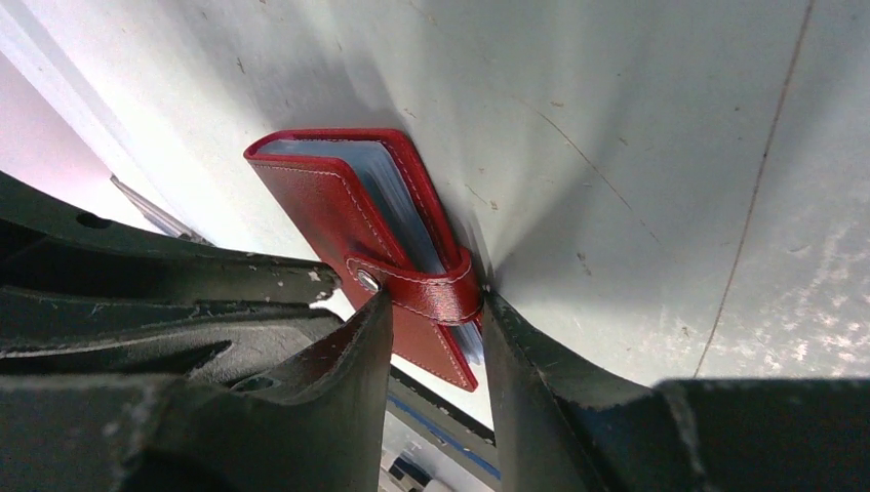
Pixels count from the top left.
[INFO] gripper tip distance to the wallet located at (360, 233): 35 millimeters
